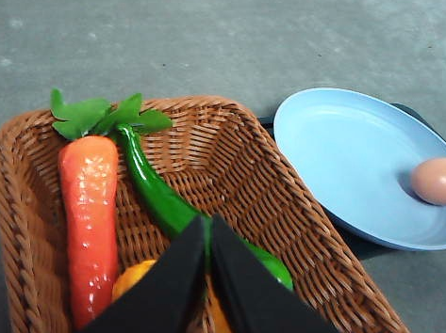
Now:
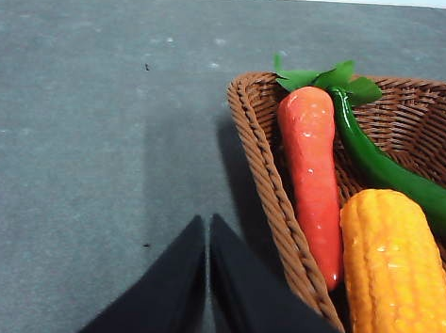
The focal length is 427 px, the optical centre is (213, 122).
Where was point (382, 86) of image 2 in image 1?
[175, 109]
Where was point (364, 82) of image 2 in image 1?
[153, 113]
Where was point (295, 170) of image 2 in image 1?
[69, 243]
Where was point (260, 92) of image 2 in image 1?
[39, 136]
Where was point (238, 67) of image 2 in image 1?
[35, 62]
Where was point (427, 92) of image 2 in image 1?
[219, 111]
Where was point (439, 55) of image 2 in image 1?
[253, 27]
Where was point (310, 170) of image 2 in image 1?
[85, 244]
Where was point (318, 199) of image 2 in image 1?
[91, 279]
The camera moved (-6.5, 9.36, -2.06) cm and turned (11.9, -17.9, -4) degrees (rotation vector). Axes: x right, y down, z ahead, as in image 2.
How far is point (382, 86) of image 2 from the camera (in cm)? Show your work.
Match in image 1: (175, 109)
Lens distortion: small
With the camera's turn undone = (175, 109) rotated by (-11.9, 17.9, 4) degrees = (309, 202)
Disparity in y = 202 - 86 = 116 px
Pixels from centre = 202 - 122 = 80 px
Depth = (focal length × move down - pixels from centre × move ahead) / disparity = (427 × 9.36 - 80 × (-2.06)) / 116 = (3996.72 - (-164.8)) / 116 = 4161.52 / 116 = 35.9 cm
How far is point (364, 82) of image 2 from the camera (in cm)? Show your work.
Match in image 1: (153, 113)
Lens distortion: small
With the camera's turn undone = (153, 113) rotated by (-11.9, 17.9, 4) degrees = (286, 204)
Disparity in y = 204 - 82 = 122 px
Pixels from centre = 204 - 122 = 82 px
Depth = (focal length × move down - pixels from centre × move ahead) / disparity = (427 × 9.36 - 82 × (-2.06)) / 122 = (3996.72 - (-168.92)) / 122 = 4165.64 / 122 = 34.1 cm
